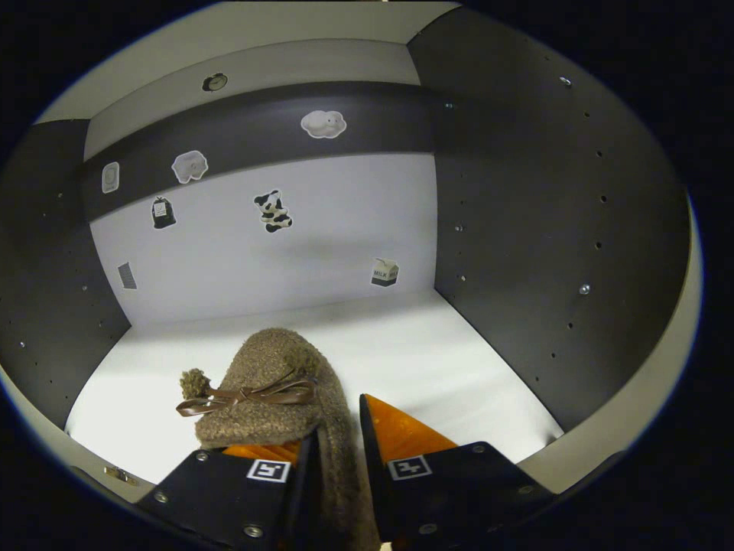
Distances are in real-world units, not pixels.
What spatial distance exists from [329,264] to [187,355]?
0.229 metres

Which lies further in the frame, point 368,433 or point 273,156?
point 273,156

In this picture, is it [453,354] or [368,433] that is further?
[453,354]

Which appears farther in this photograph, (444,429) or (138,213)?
(138,213)

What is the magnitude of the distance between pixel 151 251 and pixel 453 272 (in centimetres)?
40.8

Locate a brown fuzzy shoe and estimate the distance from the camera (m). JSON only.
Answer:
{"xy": [271, 383], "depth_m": 0.110}

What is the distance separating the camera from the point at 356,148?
25.0cm

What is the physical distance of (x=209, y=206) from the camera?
236 millimetres

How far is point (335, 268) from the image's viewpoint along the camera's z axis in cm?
31.6

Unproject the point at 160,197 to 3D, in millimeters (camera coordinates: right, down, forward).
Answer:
(-252, -115, 209)

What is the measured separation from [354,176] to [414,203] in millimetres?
87

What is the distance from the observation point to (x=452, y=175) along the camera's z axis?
0.817 feet

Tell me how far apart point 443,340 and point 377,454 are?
0.663ft

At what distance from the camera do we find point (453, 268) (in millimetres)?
299

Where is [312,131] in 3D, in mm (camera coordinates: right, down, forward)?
(-55, -187, 228)

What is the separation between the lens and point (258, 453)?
6.3cm

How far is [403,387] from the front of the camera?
195 millimetres

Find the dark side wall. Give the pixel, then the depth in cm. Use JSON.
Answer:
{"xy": [531, 229], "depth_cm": 15.7}

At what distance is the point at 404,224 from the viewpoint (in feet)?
1.020
